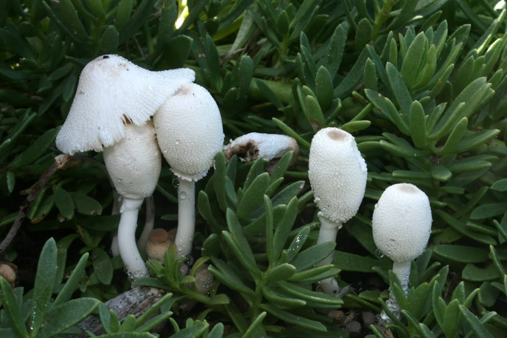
the mushroom stem at (130, 238) depth value ... 36.1cm
3D distance between the mushroom stem at (130, 238) and the point at (420, 234) ... 12.6cm
camera range to the point at (298, 120) ... 41.0cm
the point at (40, 116) depth estimate ... 40.7cm
